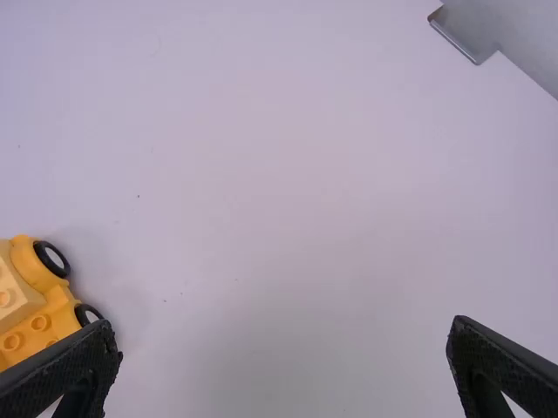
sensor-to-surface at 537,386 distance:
6.2 centimeters.
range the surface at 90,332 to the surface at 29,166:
20.7 centimeters.
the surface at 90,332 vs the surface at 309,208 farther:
The surface at 309,208.
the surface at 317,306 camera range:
22.4 centimeters.
